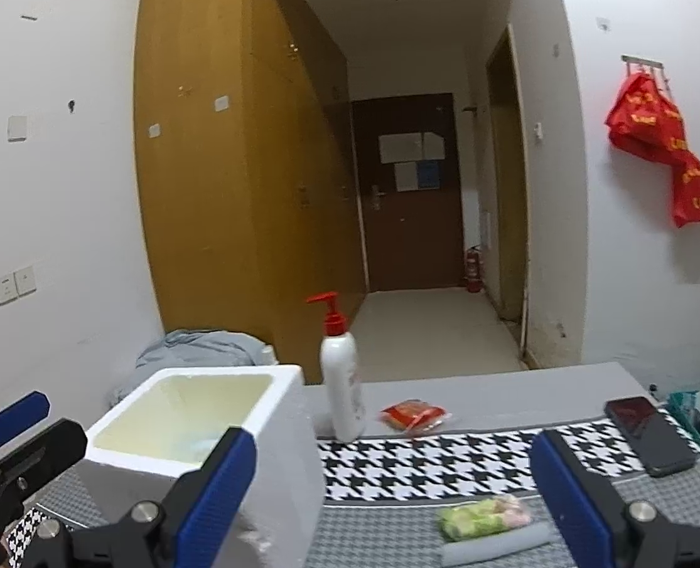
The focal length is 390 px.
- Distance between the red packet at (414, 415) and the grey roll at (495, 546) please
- 23.5 cm.
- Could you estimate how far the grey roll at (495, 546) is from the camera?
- 26.7 cm.
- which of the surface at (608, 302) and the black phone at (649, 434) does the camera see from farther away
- The surface at (608, 302).
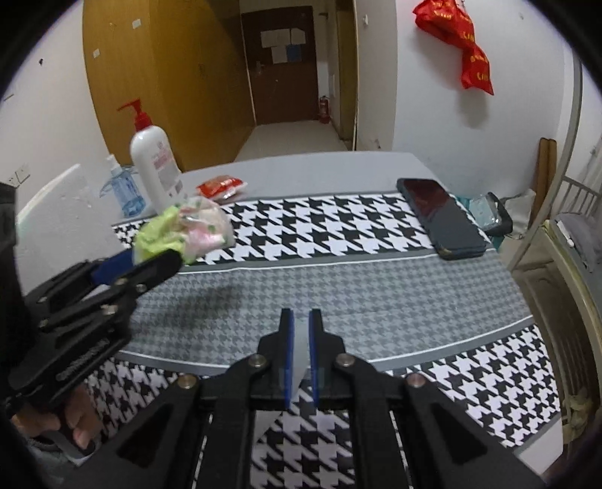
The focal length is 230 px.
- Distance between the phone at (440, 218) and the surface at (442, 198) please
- 5.4 cm.
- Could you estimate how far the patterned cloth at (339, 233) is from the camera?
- 26.7 cm.
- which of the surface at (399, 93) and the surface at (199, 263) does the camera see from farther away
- The surface at (399, 93).
